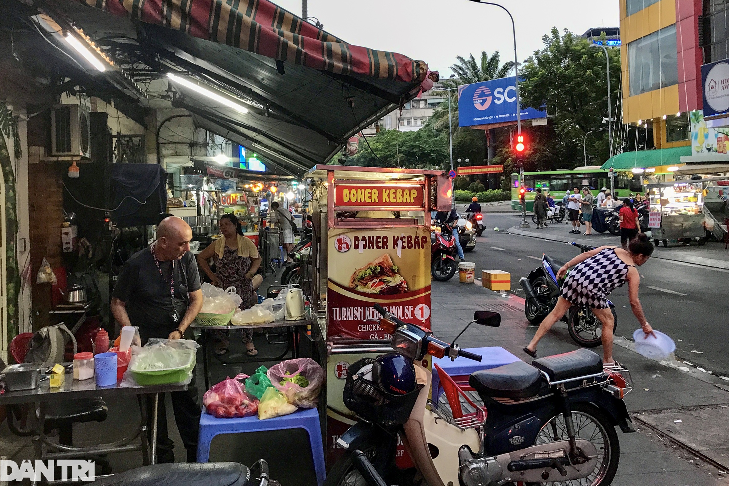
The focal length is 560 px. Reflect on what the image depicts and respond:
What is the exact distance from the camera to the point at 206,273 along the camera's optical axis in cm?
756

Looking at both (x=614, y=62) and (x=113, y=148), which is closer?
(x=113, y=148)

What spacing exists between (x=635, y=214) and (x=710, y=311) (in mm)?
7943

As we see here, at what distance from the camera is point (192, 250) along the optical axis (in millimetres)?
11437

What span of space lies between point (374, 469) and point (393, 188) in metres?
2.27

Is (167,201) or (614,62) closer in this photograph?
(167,201)

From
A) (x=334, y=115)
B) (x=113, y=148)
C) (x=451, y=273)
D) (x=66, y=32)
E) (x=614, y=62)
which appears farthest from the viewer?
(x=614, y=62)

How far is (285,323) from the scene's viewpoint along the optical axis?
16.8ft

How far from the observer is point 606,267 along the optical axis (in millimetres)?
6014

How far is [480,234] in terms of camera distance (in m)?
24.2

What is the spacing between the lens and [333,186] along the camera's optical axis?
14.0 ft

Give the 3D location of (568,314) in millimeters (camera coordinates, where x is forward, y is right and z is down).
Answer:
(7874, 2861, 996)

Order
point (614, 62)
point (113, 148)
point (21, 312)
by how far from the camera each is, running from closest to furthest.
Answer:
1. point (21, 312)
2. point (113, 148)
3. point (614, 62)

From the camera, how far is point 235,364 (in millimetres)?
7024

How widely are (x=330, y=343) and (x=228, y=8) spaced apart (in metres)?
2.50

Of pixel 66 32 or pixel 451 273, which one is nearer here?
pixel 66 32

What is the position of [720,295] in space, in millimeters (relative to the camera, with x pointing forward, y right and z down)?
(10865, 6889, 1023)

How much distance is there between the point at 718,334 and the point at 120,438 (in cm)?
794

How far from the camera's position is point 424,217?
4532mm

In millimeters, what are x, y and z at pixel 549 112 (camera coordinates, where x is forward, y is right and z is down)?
(42343, 13980, -9872)

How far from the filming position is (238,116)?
11.0m

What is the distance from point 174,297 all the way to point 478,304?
736 cm

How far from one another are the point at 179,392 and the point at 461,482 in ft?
6.95
